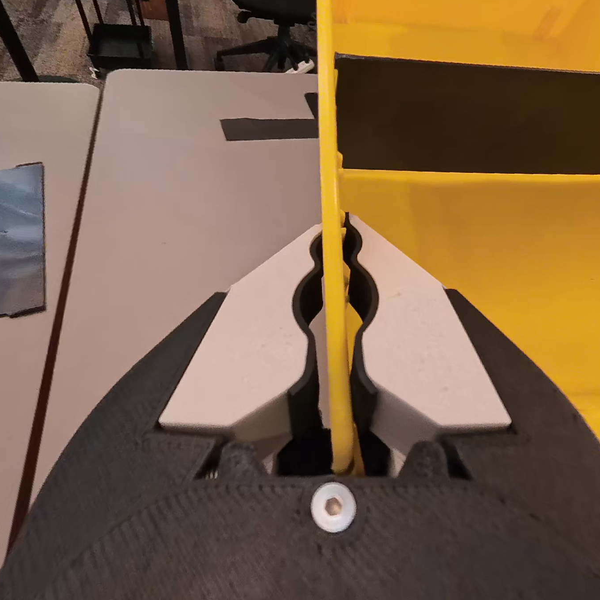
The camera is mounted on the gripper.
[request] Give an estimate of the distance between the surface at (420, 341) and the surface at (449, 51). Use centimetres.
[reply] 24.7 centimetres
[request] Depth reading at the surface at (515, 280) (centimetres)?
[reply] 18.7 centimetres
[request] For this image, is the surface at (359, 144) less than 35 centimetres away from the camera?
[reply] yes
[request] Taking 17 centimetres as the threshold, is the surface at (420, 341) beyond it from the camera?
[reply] no
